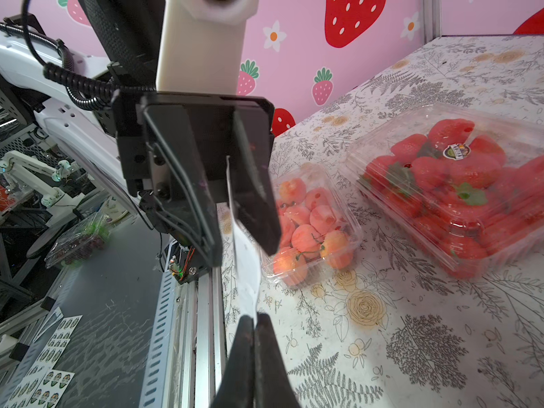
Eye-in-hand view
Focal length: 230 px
Tell me the distance between the camera and the spot at pixel (x=460, y=220). Give it in millimeters.
234 millimetres
Looking at this photo, what's the depth of the desk at pixel (x=425, y=336)? Give it in millimeters.
236 millimetres
How much distance separates the camera from the spot at pixel (x=364, y=235)? Give it in millimeters.
336 millimetres
